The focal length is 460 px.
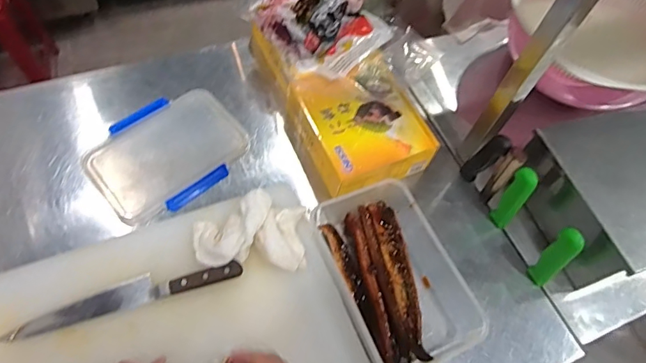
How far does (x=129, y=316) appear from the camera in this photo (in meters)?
0.620

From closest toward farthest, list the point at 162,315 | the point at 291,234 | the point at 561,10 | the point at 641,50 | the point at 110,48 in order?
the point at 561,10, the point at 162,315, the point at 291,234, the point at 641,50, the point at 110,48

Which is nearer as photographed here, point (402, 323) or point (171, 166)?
point (402, 323)

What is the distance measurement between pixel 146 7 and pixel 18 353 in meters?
1.705

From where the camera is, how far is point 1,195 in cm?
70.0

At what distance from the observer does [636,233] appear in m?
0.673

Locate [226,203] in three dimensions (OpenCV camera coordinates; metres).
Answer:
(-0.152, 0.033, 0.719)

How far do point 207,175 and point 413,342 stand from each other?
15.84 inches

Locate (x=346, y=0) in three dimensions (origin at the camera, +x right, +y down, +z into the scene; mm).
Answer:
(39, -316, 783)

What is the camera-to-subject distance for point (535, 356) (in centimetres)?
70.0

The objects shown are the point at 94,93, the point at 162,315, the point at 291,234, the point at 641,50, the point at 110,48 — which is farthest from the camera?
the point at 110,48

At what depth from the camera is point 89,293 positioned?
63.1 cm

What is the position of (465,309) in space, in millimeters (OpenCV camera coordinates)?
(207, 185, 710)

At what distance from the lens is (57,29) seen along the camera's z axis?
1.748m

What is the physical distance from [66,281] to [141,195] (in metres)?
0.162

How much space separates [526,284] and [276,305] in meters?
0.385

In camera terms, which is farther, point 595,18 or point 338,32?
point 595,18

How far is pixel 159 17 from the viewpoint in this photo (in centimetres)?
195.8

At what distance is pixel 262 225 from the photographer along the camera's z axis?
0.683m

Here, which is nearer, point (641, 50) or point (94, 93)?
point (94, 93)

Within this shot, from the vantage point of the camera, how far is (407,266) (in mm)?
707

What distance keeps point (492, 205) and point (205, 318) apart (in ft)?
1.629

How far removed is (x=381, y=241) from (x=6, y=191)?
1.937 feet
